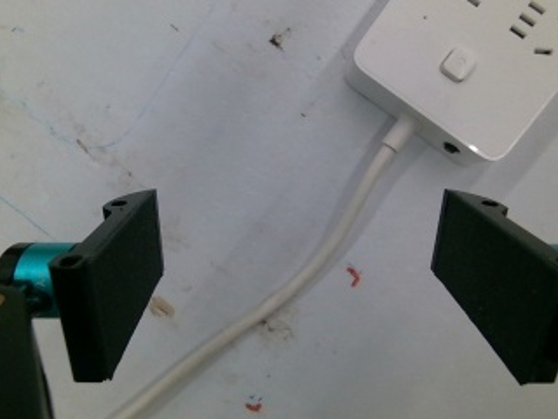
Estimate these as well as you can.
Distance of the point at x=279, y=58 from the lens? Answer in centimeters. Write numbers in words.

twenty-one centimetres

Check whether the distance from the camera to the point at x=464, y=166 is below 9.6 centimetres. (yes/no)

no

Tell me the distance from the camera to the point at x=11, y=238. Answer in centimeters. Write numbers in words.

twenty-two centimetres

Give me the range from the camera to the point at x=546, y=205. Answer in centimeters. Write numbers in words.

twenty centimetres

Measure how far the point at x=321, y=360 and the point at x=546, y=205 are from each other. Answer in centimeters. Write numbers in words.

fifteen centimetres

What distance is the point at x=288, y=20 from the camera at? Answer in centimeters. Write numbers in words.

twenty-one centimetres

